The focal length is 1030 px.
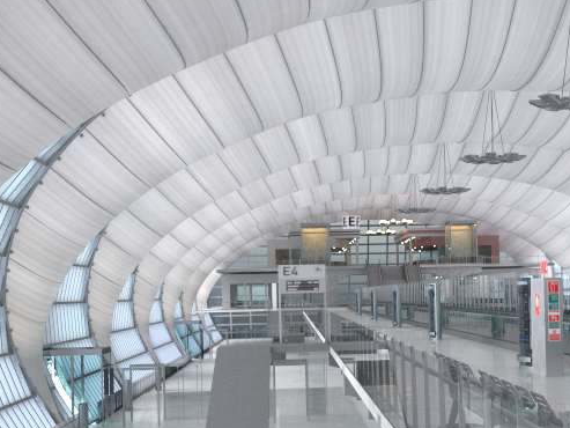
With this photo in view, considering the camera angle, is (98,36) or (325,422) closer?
(98,36)

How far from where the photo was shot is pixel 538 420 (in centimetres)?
483

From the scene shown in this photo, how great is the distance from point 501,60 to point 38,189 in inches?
853

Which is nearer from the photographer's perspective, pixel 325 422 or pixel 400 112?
pixel 325 422

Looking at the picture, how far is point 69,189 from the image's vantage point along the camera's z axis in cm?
4674

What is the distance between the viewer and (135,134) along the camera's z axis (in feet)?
152

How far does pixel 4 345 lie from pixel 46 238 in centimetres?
517

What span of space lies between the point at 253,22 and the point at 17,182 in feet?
51.9

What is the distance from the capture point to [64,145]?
1767 inches

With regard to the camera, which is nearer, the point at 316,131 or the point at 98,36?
the point at 98,36

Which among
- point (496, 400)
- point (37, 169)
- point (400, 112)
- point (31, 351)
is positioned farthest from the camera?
point (400, 112)

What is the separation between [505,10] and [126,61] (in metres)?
20.1

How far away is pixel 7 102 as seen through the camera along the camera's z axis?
96.8 ft

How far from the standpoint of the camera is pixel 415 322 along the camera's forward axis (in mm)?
47500

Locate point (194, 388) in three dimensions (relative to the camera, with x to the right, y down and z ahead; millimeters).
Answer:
(-4614, 8968, 53113)

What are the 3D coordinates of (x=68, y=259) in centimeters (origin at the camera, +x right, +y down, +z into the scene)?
(-1017, 222, 5002)

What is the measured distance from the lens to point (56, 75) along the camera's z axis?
29683mm

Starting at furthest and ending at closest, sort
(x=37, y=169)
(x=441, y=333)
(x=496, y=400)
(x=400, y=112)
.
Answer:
(x=400, y=112) > (x=37, y=169) > (x=441, y=333) > (x=496, y=400)

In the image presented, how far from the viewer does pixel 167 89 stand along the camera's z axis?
44.9 m

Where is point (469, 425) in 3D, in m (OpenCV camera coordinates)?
(1.24, 1.42, 6.76)

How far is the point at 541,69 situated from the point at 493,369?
103ft

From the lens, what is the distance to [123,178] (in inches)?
1897

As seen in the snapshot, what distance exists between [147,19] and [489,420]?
81.0 feet
